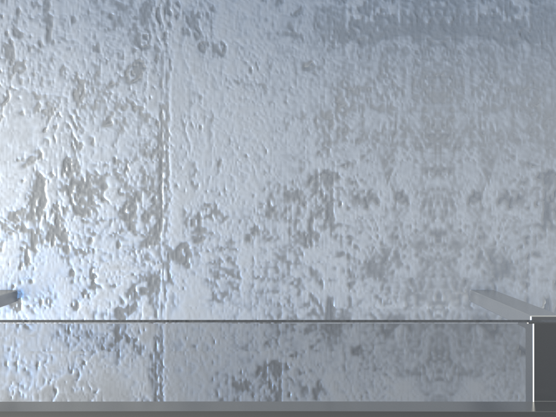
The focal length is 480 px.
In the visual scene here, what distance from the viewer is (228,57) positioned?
64 centimetres

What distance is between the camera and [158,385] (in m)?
0.45

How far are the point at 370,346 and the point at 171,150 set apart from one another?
360mm

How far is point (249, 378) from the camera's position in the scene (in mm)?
447

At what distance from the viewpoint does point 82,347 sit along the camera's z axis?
45 cm

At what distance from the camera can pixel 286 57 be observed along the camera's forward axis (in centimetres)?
64

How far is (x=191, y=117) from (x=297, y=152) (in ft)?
0.48

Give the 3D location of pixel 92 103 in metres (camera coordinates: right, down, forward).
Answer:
(-0.25, -0.14, 0.64)

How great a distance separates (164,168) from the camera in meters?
0.64

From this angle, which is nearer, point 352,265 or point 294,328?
point 294,328

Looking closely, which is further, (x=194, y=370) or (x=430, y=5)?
(x=430, y=5)

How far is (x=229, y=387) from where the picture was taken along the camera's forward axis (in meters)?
0.45

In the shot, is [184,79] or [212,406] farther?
[184,79]

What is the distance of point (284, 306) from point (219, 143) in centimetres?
23

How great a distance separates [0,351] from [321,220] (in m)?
0.39

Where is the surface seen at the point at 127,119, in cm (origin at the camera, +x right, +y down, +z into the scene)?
(-20, -12, 64)

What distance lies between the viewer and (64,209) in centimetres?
64

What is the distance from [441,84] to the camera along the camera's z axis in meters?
0.64

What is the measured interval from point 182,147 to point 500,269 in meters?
0.45

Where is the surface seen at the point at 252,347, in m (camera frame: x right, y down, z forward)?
(-0.02, 0.13, 0.45)

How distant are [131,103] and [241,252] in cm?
25
